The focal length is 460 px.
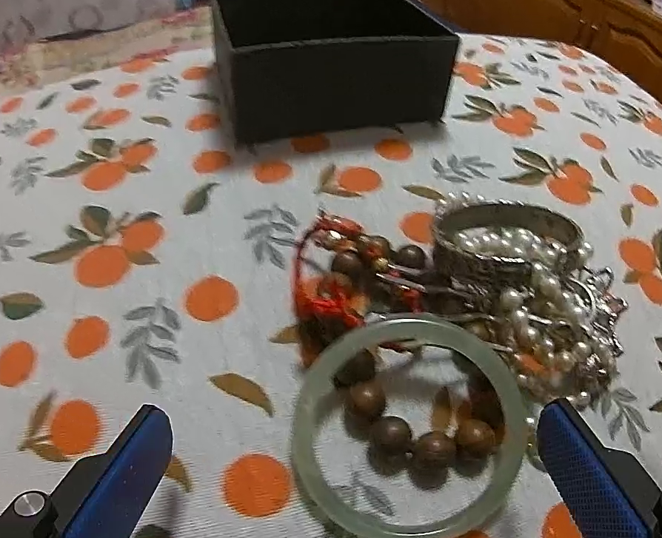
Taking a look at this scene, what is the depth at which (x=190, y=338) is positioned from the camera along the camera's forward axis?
0.161 m

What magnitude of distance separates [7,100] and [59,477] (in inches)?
12.43

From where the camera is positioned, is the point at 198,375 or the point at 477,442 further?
the point at 198,375

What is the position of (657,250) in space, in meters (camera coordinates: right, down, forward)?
(0.179, -0.011, 0.204)

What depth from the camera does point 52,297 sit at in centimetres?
16.9

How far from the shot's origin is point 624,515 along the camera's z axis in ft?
0.198

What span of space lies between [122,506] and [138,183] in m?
0.175

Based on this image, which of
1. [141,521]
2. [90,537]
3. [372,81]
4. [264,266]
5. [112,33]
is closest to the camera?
[90,537]

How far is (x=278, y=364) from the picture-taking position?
6.14 inches

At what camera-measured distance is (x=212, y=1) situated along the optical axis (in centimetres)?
26.0

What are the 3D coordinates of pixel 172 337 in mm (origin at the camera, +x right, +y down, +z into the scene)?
(-59, 25, 161)

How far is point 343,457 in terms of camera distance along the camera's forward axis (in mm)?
134

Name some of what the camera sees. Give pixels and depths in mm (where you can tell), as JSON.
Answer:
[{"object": "orange-print cloth", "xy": [61, 249], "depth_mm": 187}, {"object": "silver cuff", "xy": [509, 234], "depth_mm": 176}, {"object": "black box", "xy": [331, 68], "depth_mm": 218}, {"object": "brown bead bracelet", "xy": [416, 438]}]

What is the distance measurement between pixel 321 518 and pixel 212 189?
0.157 meters

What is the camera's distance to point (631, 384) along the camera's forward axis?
0.152m

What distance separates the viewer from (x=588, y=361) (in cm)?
14.2

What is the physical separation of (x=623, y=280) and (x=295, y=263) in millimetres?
155

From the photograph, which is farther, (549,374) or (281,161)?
(281,161)
